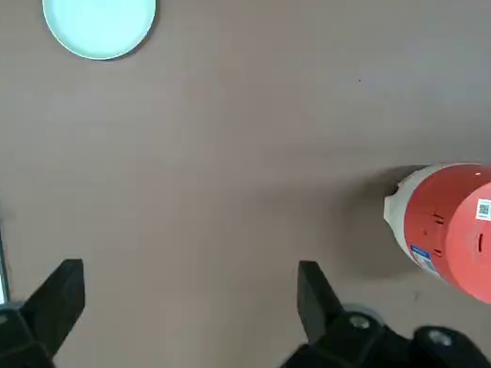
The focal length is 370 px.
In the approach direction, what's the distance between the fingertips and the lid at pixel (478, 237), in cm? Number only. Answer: 28.6
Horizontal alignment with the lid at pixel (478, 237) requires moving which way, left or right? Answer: right
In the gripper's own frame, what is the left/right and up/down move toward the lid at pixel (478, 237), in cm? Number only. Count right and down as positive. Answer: (33.2, 9.6)
